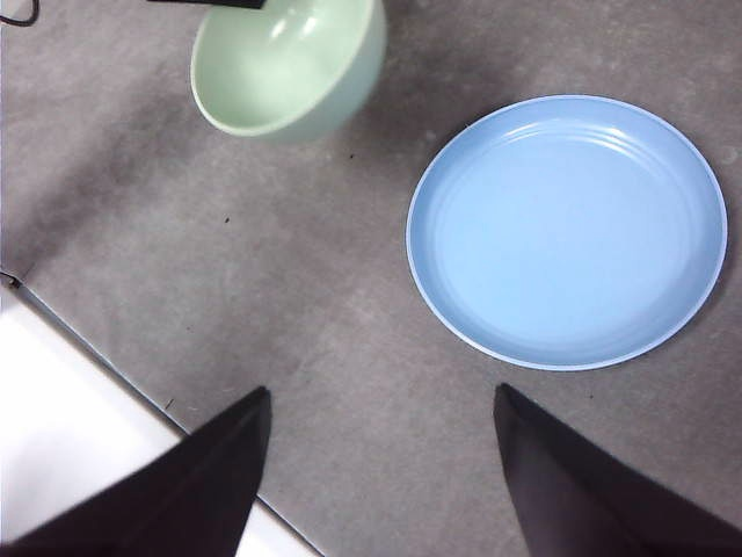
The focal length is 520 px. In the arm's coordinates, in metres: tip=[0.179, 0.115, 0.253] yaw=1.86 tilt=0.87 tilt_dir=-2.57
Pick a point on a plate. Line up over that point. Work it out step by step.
Plate: at (567, 231)
Where the gripper would land: (496, 484)
Offset right in the picture ≈ 0.064 m
Offset up in the picture ≈ 0.162 m
Picture right, in the arm's axes = (cos(yaw), sin(yaw)) = (cos(1.86), sin(1.86)) = (-0.285, 0.958)
Picture up, in the arm's axes = (-sin(yaw), cos(yaw)) = (-0.958, -0.285)
Move = offset right × picture right + offset up × picture up = 0.064 × (-0.285, 0.958) + 0.162 × (-0.958, -0.285) = (-0.173, 0.015) m
New position = tip + move = (0.179, 0.115) + (-0.173, 0.015) = (0.006, 0.130) m
Distance to move = √((-0.173)² + 0.015²) = 0.174 m
Already lined up (within 0.02 m)? 0.174 ≥ 0.02, so no
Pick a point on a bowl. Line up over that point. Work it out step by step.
Bowl: at (290, 70)
Where the gripper would land: (496, 484)
Offset right in the picture ≈ -0.112 m
Offset up in the picture ≈ 0.273 m
Picture right, in the arm's axes = (cos(yaw), sin(yaw)) = (cos(1.86), sin(1.86)) = (-0.285, 0.958)
Picture up, in the arm's axes = (-sin(yaw), cos(yaw)) = (-0.958, -0.285)
Move = offset right × picture right + offset up × picture up = -0.112 × (-0.285, 0.958) + 0.273 × (-0.958, -0.285) = (-0.230, -0.185) m
New position = tip + move = (0.179, 0.115) + (-0.230, -0.185) = (-0.051, -0.070) m
Distance to move = √((-0.230)² + (-0.185)²) = 0.295 m
Already lined up (within 0.02 m)? 0.295 ≥ 0.02, so no
